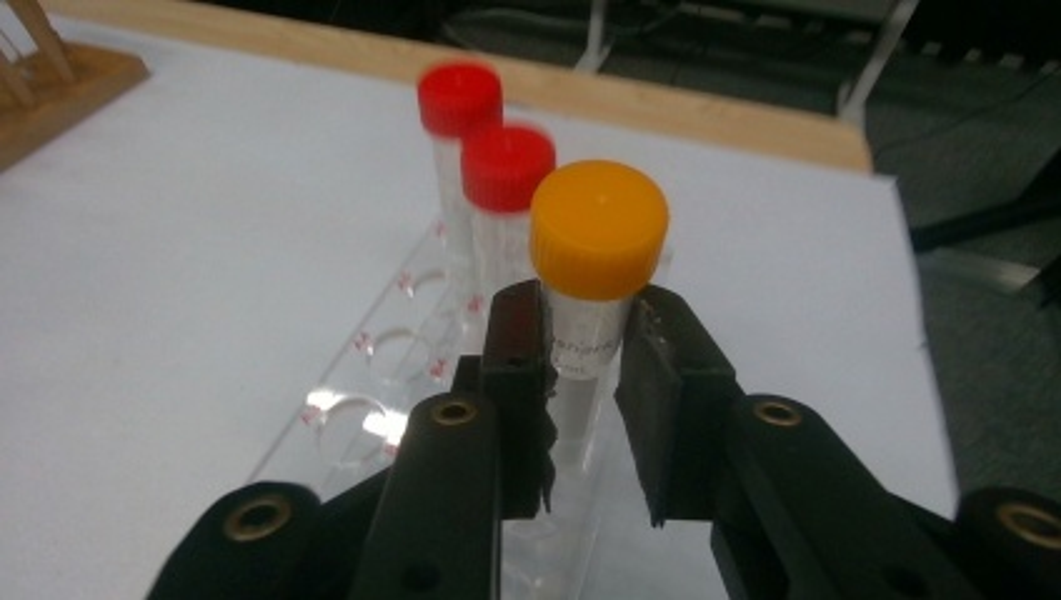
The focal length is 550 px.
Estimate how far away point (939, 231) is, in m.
1.093
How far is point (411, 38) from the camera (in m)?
1.598
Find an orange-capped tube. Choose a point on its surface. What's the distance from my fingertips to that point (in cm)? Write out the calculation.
Where the fingertips would meet: pixel (572, 331), depth ≈ 11.2 cm
Orange-capped tube: pixel (599, 206), depth ≈ 6.8 cm
Ahead = object depth − fingertip depth = 6.8 − 11.2 = -4.4 cm
Right of the fingertips ≈ 0.0 cm
Down from the fingertips ≈ -1.8 cm
Total distance = √(ahead² + right² + down²) = √((-4.4)² + 0.0² + (-1.8)²) = 4.8 cm
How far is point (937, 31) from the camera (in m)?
1.701
